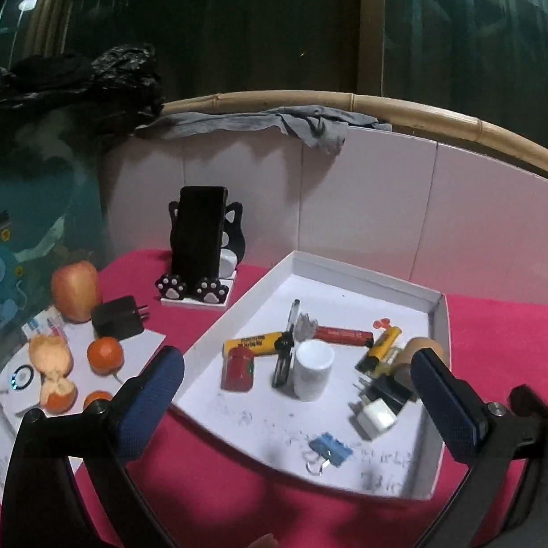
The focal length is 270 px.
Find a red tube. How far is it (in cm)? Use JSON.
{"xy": [344, 336], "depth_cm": 32.3}
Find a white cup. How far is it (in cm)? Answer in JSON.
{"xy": [312, 370], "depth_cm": 22.4}
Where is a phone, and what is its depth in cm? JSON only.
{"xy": [198, 236], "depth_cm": 36.8}
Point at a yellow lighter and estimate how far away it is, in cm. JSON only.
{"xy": [383, 345], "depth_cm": 30.1}
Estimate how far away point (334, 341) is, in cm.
32.4
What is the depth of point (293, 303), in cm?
38.2
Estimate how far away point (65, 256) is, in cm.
32.4
